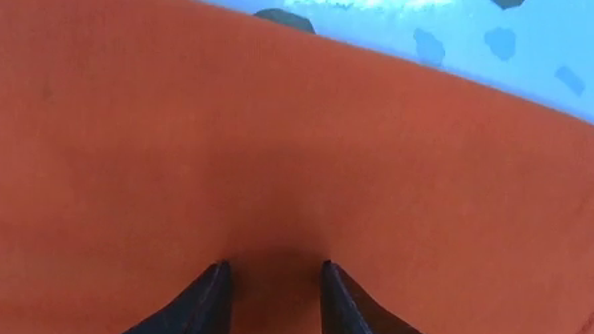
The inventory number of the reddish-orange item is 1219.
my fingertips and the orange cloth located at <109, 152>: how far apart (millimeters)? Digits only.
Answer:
58
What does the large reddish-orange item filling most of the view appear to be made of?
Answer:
Fabric, apparently
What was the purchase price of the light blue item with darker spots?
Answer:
The price of the light blue item cannot be determined from the photo.
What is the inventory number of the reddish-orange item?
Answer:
1219
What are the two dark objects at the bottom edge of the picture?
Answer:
They appear to be the tips of the gripper's fingers.
